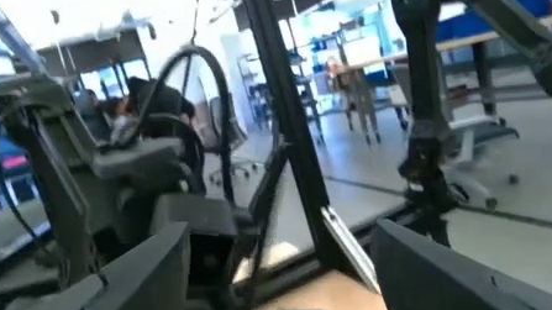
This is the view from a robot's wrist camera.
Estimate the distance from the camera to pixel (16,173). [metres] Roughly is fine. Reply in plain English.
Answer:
Pixel (16,173) sits 1.19 m from the camera.
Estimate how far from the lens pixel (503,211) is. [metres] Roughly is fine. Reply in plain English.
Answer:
The distance from the camera to pixel (503,211) is 2.37 m.
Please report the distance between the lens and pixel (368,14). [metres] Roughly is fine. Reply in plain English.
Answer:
The z-distance from the camera to pixel (368,14) is 4.79 m.
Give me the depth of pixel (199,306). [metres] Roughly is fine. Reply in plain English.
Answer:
The camera is separated from pixel (199,306) by 0.22 m.
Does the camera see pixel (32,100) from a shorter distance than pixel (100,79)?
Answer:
yep
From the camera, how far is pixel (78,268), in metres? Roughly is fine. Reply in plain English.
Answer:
As far as I can tell, pixel (78,268) is 0.49 m from the camera.
